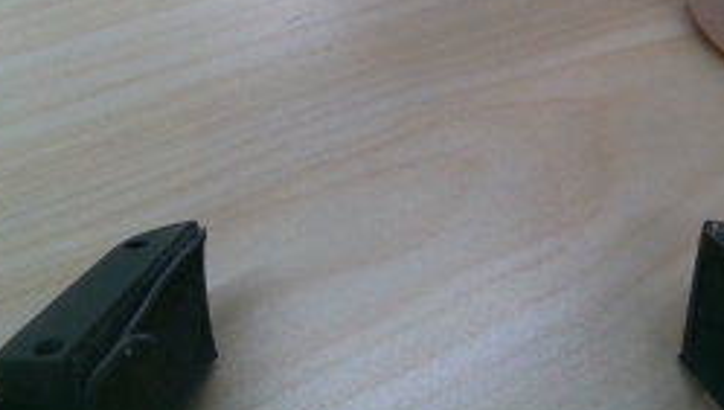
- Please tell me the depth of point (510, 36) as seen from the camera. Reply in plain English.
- About 138 mm.
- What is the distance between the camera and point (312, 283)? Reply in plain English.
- About 110 mm.
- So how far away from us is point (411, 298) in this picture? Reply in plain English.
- About 108 mm.
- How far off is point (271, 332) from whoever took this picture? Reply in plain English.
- Depth: 106 mm.
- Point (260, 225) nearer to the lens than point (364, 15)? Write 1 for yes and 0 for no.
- 1
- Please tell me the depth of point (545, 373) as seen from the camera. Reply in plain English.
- That's 101 mm.
